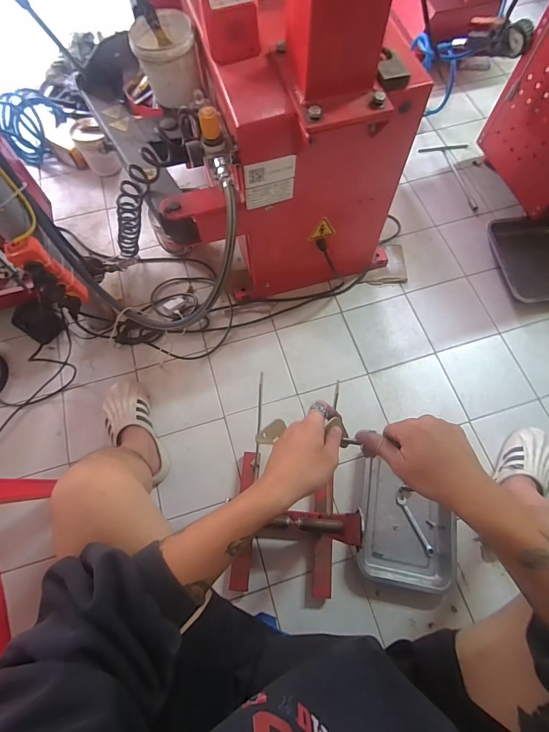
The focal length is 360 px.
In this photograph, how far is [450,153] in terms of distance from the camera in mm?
1412

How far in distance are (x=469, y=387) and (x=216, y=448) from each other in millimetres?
708

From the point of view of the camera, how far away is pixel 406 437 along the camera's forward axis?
394 millimetres

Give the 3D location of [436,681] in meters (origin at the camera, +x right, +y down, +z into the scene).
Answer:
(0.190, 0.371, 0.427)

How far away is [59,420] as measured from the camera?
992 millimetres

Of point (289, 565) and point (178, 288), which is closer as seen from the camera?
point (289, 565)

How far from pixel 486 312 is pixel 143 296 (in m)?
1.060

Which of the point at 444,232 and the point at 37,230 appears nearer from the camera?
the point at 37,230

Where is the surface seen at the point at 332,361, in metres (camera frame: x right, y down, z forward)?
(0.164, -0.014, 1.031)

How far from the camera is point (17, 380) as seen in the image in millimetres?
1076

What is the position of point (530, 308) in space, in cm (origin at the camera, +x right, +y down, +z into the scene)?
(77.5, -17.3, 109.8)

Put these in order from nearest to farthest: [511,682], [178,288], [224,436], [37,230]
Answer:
[511,682], [37,230], [224,436], [178,288]

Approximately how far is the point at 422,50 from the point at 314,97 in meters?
1.133

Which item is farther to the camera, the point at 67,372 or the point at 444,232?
the point at 444,232

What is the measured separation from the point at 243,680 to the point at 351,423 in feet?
2.097

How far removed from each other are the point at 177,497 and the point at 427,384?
2.367 feet

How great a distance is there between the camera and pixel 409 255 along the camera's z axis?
3.897 feet

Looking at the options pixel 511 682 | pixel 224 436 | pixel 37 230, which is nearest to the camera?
pixel 511 682

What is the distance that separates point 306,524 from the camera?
1.715 feet

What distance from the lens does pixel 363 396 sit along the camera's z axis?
997 mm

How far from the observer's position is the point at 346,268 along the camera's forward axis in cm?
103.0

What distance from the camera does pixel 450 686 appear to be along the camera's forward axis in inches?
16.47

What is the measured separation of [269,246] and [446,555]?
861mm
